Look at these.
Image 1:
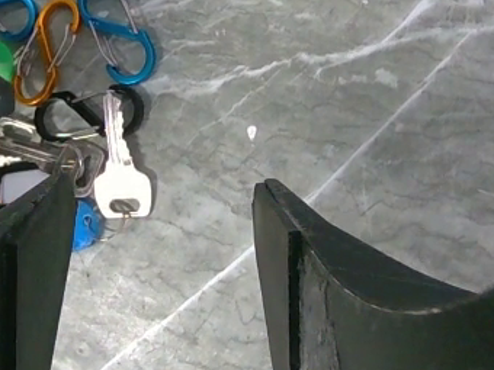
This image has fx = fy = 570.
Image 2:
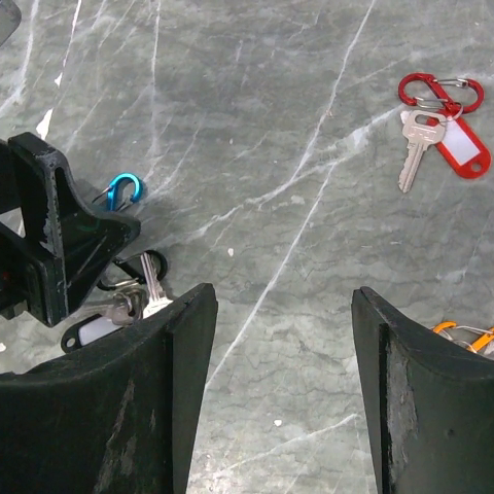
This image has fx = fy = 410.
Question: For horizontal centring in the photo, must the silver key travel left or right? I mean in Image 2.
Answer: Left.

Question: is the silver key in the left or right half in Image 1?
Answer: Left.

